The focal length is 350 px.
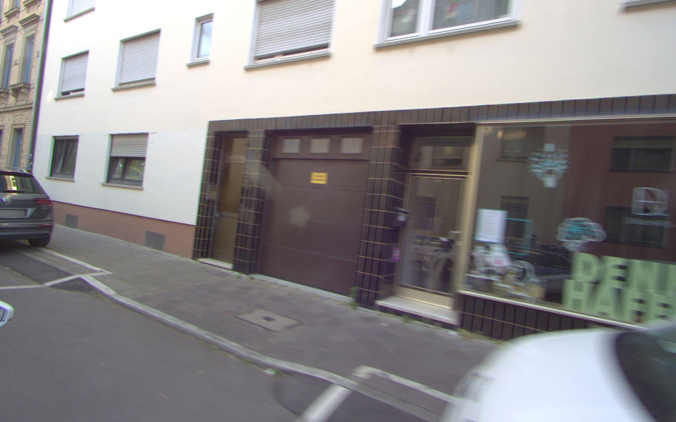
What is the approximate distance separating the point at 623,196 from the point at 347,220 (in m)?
3.97

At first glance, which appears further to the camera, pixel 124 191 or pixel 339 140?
pixel 124 191

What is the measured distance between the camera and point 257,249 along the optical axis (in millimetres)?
7228

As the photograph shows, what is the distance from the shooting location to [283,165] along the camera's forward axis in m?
7.11

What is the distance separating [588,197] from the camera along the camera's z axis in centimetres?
463

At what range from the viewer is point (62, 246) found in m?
8.36

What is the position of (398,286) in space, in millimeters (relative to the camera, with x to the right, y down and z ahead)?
(1022, 1113, 6051)

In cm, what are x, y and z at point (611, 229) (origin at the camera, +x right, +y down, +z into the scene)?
(351, 11, 447)

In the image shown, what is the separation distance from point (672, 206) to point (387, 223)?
3.59 m

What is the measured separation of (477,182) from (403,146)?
1.46 meters

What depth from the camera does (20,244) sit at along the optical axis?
6.56 m

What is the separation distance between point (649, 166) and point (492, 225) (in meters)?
2.01

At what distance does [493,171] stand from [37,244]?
10.7m

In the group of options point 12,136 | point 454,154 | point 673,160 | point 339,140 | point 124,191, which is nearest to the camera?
point 673,160

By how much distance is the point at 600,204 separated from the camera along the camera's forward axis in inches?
176

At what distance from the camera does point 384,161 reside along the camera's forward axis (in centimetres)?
564

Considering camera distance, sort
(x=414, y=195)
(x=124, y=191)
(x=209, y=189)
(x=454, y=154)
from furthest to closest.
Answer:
(x=124, y=191) > (x=454, y=154) > (x=209, y=189) > (x=414, y=195)

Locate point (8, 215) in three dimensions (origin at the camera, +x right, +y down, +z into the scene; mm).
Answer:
(-6336, -94, 6650)

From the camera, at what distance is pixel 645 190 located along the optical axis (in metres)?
3.94

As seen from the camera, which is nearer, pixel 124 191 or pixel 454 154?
pixel 454 154

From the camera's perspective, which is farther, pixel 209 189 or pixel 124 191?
pixel 124 191

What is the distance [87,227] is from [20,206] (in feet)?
14.8

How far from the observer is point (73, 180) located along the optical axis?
11338 mm
